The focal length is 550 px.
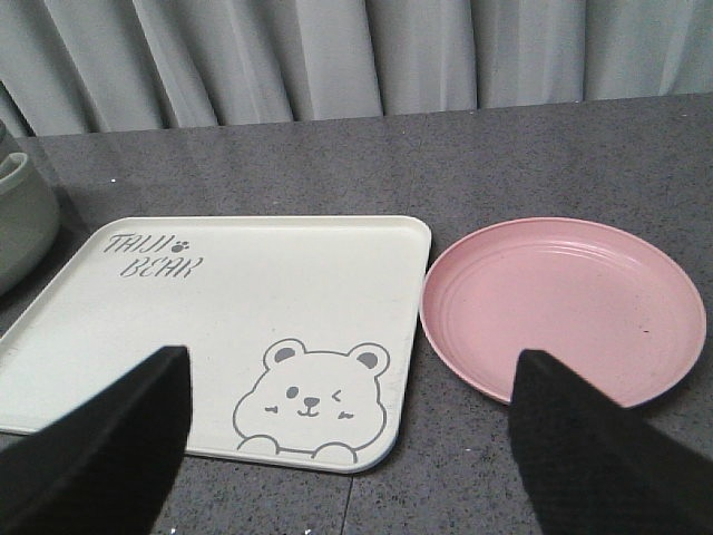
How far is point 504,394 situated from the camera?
376mm

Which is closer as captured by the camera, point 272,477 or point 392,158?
point 272,477

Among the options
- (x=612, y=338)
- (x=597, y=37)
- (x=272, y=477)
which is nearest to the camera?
(x=272, y=477)

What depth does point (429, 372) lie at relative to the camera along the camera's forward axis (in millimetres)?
416

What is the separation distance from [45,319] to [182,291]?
133 millimetres

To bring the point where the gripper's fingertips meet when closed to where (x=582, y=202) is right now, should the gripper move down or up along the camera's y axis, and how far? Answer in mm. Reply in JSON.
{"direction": "up", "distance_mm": 78}

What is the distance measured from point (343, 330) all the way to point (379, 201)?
193mm

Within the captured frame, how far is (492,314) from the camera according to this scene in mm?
444

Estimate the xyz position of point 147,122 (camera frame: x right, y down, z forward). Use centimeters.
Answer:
(-32.0, -19.8, 85.3)

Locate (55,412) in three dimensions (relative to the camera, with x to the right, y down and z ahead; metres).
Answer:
(-0.239, 0.129, 0.443)

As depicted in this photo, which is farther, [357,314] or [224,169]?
[224,169]

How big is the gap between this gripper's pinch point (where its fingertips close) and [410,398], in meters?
0.295

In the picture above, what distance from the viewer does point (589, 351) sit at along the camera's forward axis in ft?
1.319

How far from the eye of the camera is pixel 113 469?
8.1 centimetres

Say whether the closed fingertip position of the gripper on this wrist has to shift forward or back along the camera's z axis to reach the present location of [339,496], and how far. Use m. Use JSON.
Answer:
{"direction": "forward", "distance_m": 0.235}

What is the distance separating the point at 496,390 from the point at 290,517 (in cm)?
15.8

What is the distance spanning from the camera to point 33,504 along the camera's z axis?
0.062 m

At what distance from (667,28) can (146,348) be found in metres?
0.656

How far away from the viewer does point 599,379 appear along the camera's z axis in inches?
15.03

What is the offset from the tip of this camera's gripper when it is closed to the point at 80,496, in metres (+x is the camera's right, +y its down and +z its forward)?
(-0.036, 0.002, -0.049)

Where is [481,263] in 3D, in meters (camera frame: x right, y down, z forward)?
(0.109, 0.011, 0.480)

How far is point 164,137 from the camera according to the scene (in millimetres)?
828

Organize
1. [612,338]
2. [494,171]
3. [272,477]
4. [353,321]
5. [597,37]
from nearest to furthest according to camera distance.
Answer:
[272,477] → [612,338] → [353,321] → [494,171] → [597,37]

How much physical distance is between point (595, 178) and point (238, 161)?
436 mm

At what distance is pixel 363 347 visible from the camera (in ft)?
1.449

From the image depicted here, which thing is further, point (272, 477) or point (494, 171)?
point (494, 171)

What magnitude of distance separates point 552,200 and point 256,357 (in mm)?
326
